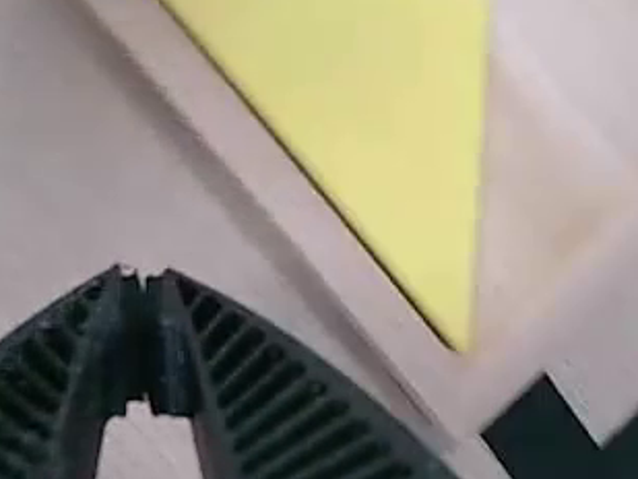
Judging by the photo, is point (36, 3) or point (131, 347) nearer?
point (131, 347)

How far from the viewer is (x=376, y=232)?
0.579ft

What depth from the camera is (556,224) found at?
0.20 metres

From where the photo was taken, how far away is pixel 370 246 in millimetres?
178

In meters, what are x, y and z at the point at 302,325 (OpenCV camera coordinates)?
(-0.003, 0.017, 0.185)

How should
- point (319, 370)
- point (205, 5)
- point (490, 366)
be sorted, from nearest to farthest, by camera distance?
1. point (319, 370)
2. point (205, 5)
3. point (490, 366)

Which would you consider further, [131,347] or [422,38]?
[422,38]

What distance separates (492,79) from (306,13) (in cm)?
4.3

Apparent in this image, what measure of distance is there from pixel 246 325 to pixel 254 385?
1.2cm

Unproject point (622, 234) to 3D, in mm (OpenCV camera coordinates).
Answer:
(60, -1, 196)

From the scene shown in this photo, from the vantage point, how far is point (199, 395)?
0.11 m

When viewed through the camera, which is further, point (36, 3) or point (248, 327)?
point (36, 3)

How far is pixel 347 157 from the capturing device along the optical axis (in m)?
0.17

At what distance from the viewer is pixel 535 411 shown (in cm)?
20.2

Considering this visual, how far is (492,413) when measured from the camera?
19.0 centimetres

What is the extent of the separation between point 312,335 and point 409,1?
0.07 metres

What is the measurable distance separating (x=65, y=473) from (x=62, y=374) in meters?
0.01

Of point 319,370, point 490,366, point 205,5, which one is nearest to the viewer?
point 319,370

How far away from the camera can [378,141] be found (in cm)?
17.5

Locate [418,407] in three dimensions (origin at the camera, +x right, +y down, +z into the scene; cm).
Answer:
(1.9, 3.3, 19.3)

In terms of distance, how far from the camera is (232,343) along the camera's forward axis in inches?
4.56

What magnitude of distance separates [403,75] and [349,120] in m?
0.01

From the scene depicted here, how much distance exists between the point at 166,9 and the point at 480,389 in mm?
94
